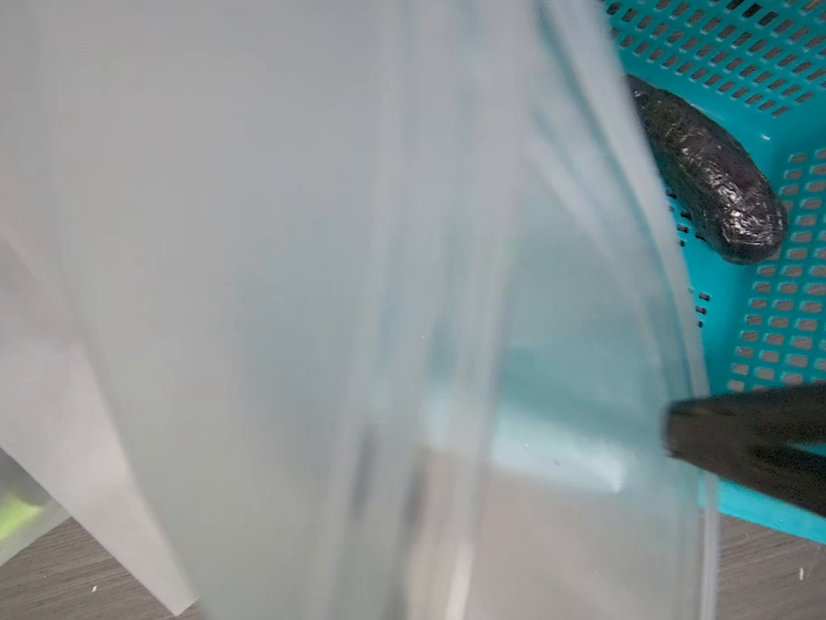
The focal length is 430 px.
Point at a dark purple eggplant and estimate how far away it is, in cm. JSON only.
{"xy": [716, 182], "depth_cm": 25.8}
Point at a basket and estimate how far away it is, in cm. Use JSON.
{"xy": [810, 46], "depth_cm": 24.1}
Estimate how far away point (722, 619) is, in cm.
30.8
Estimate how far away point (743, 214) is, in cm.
25.9
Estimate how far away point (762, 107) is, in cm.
28.2
